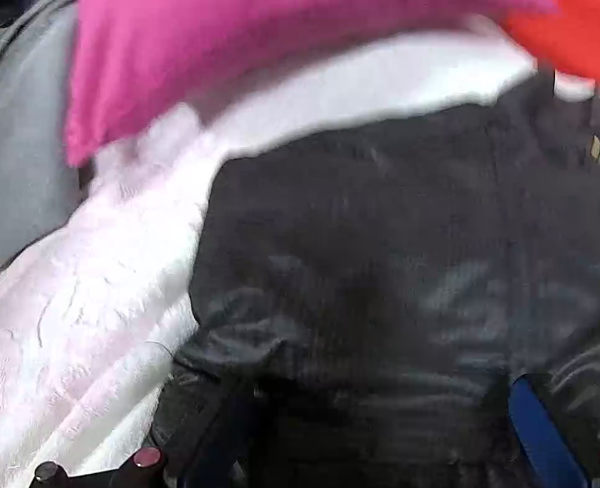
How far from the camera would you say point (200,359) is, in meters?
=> 0.133 m
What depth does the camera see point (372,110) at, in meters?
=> 0.275 m
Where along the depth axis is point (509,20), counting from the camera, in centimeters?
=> 41.2 cm
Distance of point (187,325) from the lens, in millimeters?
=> 184 mm
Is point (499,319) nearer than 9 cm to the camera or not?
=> no
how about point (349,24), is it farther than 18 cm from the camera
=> yes
